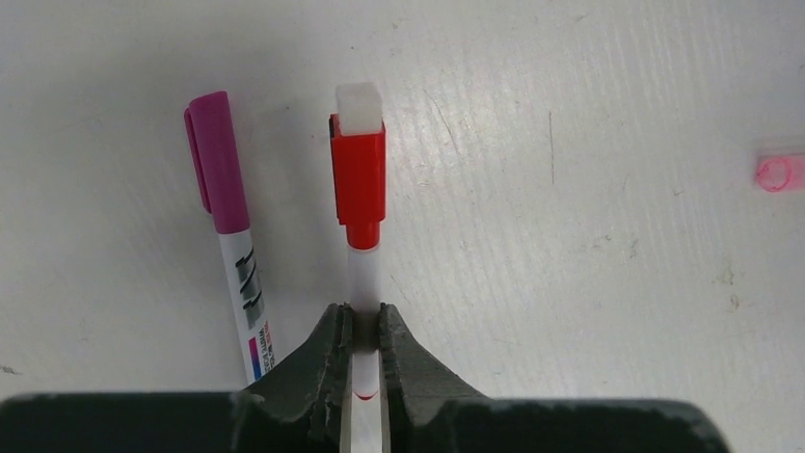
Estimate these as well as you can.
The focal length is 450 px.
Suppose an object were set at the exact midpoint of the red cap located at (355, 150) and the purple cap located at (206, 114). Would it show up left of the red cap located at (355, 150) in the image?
yes
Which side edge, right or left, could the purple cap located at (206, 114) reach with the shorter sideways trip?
left
